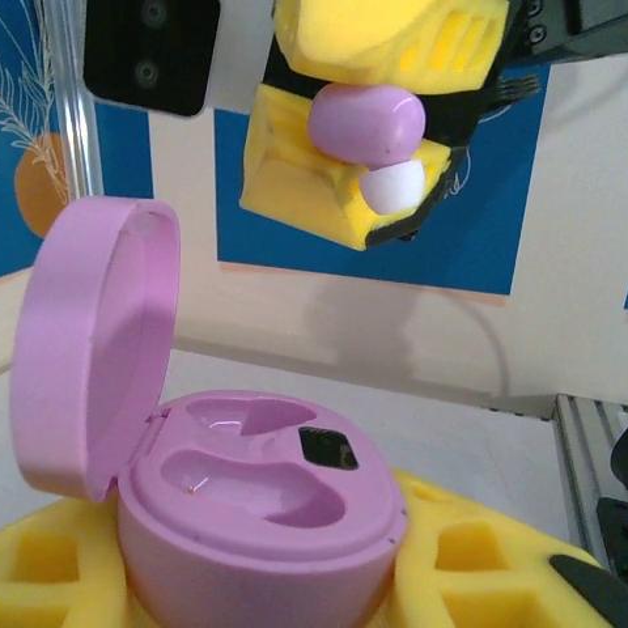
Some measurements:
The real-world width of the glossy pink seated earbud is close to 0.017 m.
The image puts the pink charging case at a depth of 0.068 m.
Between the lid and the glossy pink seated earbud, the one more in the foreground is the lid.
